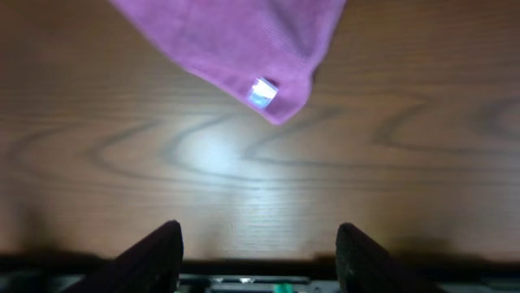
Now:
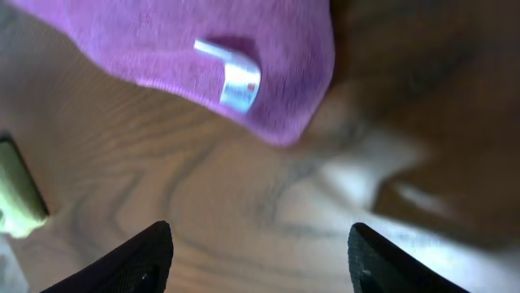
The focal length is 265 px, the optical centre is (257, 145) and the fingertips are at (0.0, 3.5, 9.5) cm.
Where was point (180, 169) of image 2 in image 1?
[198, 124]
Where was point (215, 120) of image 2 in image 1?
[238, 105]
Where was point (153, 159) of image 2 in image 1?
[174, 115]
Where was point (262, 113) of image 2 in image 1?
[271, 109]
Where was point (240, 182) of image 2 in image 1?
[241, 136]
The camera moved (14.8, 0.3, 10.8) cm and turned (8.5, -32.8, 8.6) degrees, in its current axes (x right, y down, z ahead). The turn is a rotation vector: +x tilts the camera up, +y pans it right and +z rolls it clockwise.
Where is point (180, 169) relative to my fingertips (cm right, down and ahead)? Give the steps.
In image 1: (198, 124)
Lens distortion: small
Corrected for the turn = (198, 124) rotated by (-8.5, 32.8, -8.6) degrees = (355, 162)
Disparity in x = 355 - 180 = 175 px
Pixels from centre = 355 - 257 = 98 px
Depth = (focal length × move right - pixels from centre × move ahead) / disparity = (265 × 14.8 - 98 × 10.8) / 175 = (3922 - 1058.4) / 175 = 2863.6 / 175 = 16.4 cm
Right of the camera = (x - centre x) × depth / focal length = (180 - 257) × 16.4 / 265 = -4.8 cm
Down from the camera = (y - centre y) × depth / focal length = (169 - 145) × 16.4 / 265 = 1.5 cm
Offset = (right, down, depth) - fingertips = (-4.8, 1.5, 16.4) - (0.0, 3.5, 9.5) = (-4.8, -2.0, 6.9) cm
Between the fingers? no
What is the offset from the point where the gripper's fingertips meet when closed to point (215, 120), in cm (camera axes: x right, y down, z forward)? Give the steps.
In image 1: (238, 105)
Lens distortion: small
Corrected for the turn = (238, 105) rotated by (-8.5, 32.8, -8.6) degrees = (397, 134)
Disparity in x = 397 - 215 = 182 px
Pixels from centre = 397 - 257 = 140 px
Depth = (focal length × move right - pixels from centre × move ahead) / disparity = (265 × 14.8 - 140 × 10.8) / 182 = (3922 - 1512) / 182 = 2410 / 182 = 13.2 cm
Right of the camera = (x - centre x) × depth / focal length = (215 - 257) × 13.2 / 265 = -2.1 cm
Down from the camera = (y - centre y) × depth / focal length = (120 - 145) × 13.2 / 265 = -1.2 cm
Offset = (right, down, depth) - fingertips = (-2.1, -1.2, 13.2) - (0.0, 3.5, 9.5) = (-2.1, -4.7, 3.7) cm
Between the fingers? no
